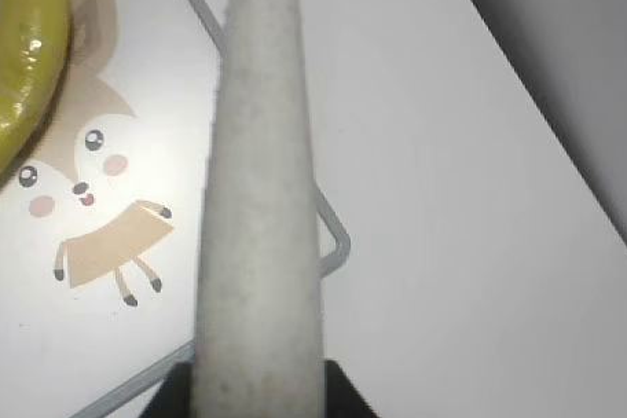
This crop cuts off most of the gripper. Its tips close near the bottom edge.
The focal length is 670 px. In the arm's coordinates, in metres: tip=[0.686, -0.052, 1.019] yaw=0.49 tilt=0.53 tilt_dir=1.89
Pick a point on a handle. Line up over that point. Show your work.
Handle: at (255, 245)
Spot straight below the gripper: (257, 415)
Error right in the image ~ -0.004 m
Error up in the image ~ 0.026 m
Image right, in the arm's axes = (cos(yaw), sin(yaw)) = (cos(0.49), sin(0.49)) = (0.882, 0.471)
Image up, in the arm's axes = (-sin(yaw), cos(yaw)) = (-0.471, 0.882)
Move = error right * image right + error up * image up = -0.004 * (0.882, 0.471) + 0.026 * (-0.471, 0.882) = (-0.016, 0.021) m
New position = tip + move = (0.686, -0.052) + (-0.016, 0.021) = (0.670, -0.031) m
Length of the move = sqrt((-0.016)**2 + 0.021**2) = 0.026 m
Lined up before the move (within 0.02 m)? 0.026 >= 0.02, so no
